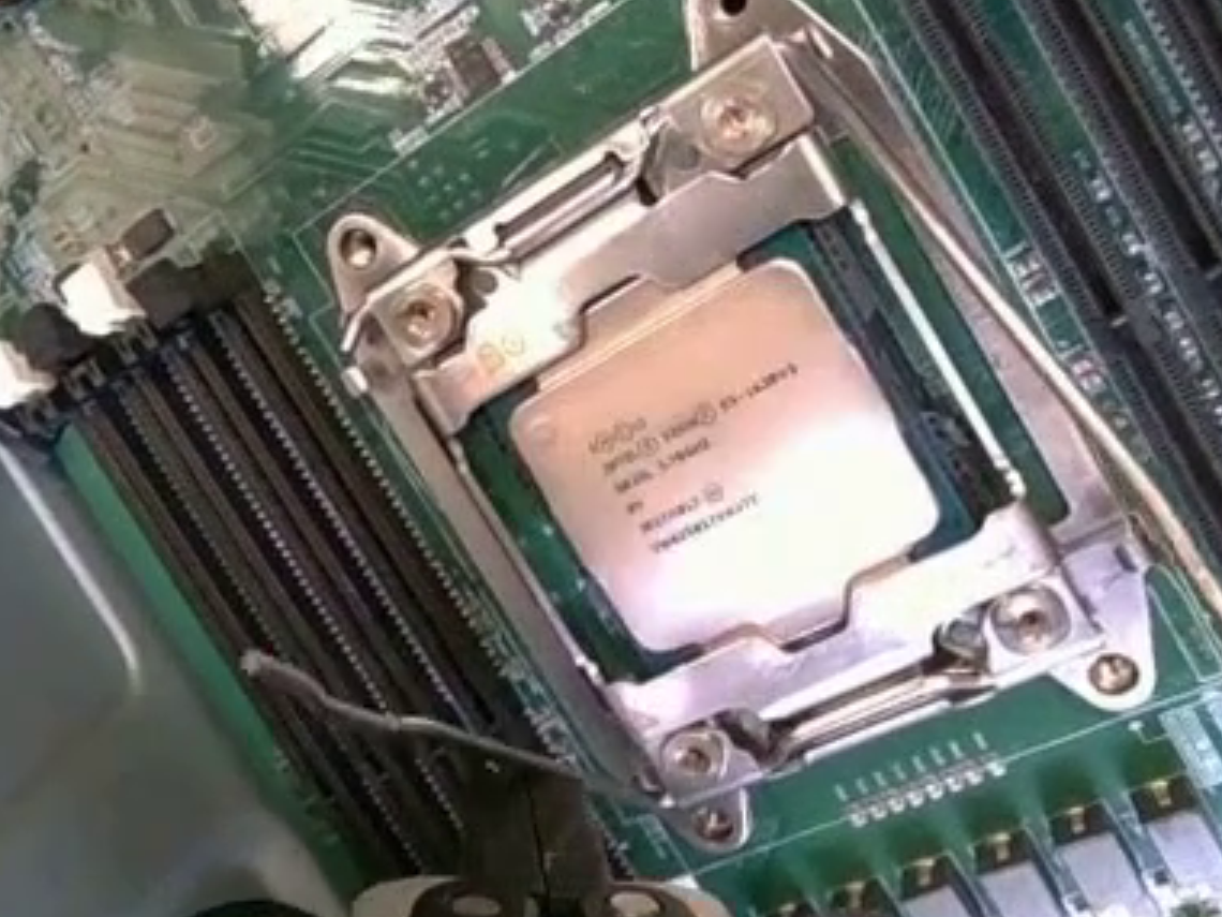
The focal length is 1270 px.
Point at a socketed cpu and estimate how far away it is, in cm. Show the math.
Location: (766, 464)
Opposite edges: (637, 326), (823, 623)
Size in pixels = √((823 − 637)² + (623 − 326)²) = 350 px
True size ≈ 4.4 cm
Depth = focal length × true size / size in pixels = 1270 × 4.4 / 350 = 16.0 cm
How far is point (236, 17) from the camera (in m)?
0.17
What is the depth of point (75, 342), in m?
0.17
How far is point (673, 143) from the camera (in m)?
0.15
